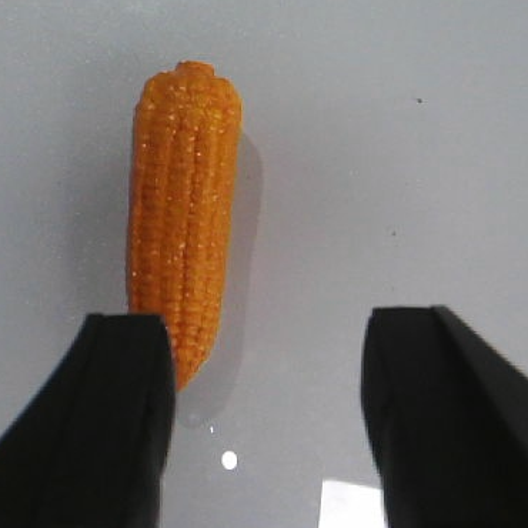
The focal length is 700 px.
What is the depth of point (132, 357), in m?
0.100
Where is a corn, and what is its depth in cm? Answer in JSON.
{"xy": [179, 214], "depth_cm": 28.6}
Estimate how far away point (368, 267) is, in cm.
32.1
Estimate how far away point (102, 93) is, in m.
0.341
